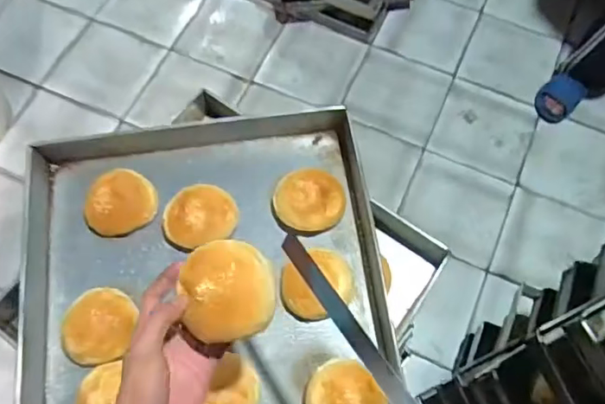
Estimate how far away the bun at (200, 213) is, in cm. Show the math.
Edges: (162, 217), (238, 217)
Physical size ≈ 10.2 cm
Size in pixels = 238 - 162 = 76 px
Focal length ≈ 550 px
Distance = focal length · physical size / size in pixels = 550 · 10.2 / 76 = 73.8 cm
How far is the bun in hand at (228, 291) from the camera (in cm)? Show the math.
Edges: (227, 239), (227, 343)
Physical size ≈ 9.4 cm
Size in pixels = 343 - 239 = 104 px
Distance = focal length · physical size / size in pixels = 550 · 9.4 / 104 = 49.7 cm
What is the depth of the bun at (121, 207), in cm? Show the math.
Edges: (84, 204), (158, 204)
Physical size ≈ 10.0 cm
Size in pixels = 158 - 84 = 74 px
Distance = focal length · physical size / size in pixels = 550 · 10.0 / 74 = 74.3 cm
